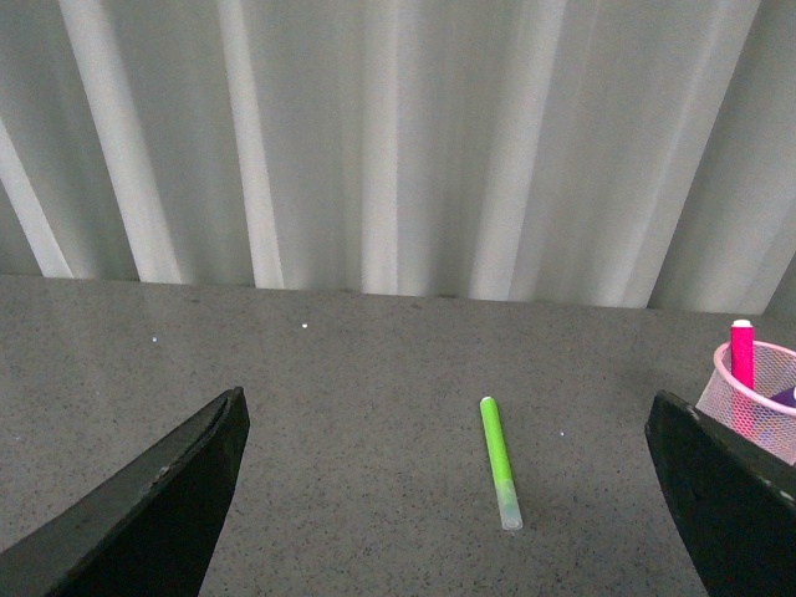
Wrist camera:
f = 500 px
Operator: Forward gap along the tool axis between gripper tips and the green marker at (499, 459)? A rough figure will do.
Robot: 9 in.
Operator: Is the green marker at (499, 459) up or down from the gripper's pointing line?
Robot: Down.
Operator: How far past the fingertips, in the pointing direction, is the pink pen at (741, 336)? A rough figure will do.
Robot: 10 in.
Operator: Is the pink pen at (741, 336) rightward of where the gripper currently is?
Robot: Yep.
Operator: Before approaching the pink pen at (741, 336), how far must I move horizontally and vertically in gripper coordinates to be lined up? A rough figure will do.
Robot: Right by 10 in / down by 6 in.
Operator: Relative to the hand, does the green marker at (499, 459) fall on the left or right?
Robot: Right.
